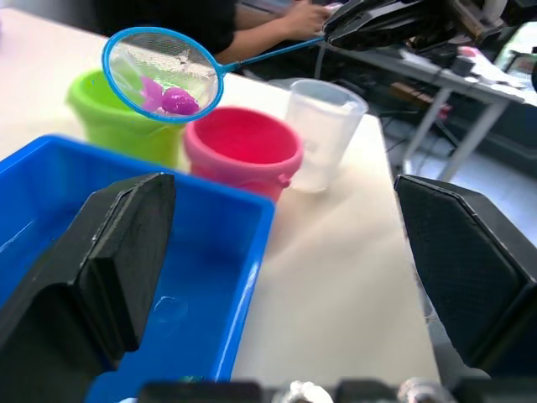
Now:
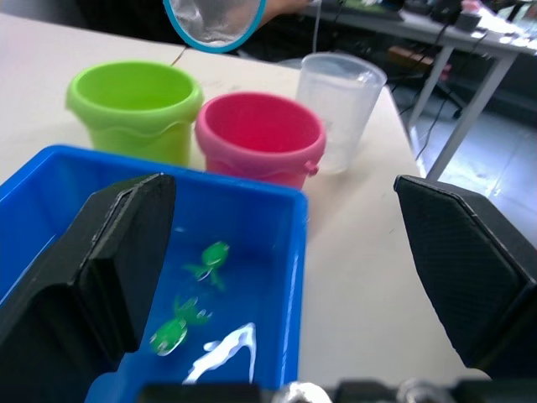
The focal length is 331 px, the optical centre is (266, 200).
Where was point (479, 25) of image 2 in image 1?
[473, 70]
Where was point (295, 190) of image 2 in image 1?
[266, 199]
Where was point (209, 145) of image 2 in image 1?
[194, 151]
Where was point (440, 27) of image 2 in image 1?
[437, 68]
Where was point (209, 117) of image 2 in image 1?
[197, 125]
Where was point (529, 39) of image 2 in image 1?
[519, 88]
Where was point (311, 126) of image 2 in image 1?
[290, 143]
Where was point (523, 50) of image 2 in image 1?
[512, 98]
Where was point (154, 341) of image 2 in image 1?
hidden
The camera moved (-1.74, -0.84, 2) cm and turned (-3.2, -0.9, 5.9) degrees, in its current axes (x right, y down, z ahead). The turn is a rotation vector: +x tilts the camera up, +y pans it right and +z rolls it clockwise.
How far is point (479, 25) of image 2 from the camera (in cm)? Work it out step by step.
In image 1: (473, 70)
Lens distortion: small
Without the rotation = (473, 70) rotated by (3.2, 0.9, -5.9) degrees = (470, 25)
Disparity in x = 470 - 479 = -9 px, too small to triangulate
Depth ≈ 102.5 cm
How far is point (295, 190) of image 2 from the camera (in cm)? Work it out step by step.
In image 1: (266, 199)
Lens distortion: small
Without the rotation = (266, 199) rotated by (3.2, 0.9, -5.9) degrees = (270, 180)
Disparity in x = 270 - 295 = -25 px
Pixels from centre = 270 - 266 = 4 px
Depth = (focal length * move right - pixels from centre * move ahead) / disparity = (331 * (-1.74) - 4 * 2) / (-25) = (-575.94 - 8) / (-25) = -583.94 / (-25) = 23.4 cm
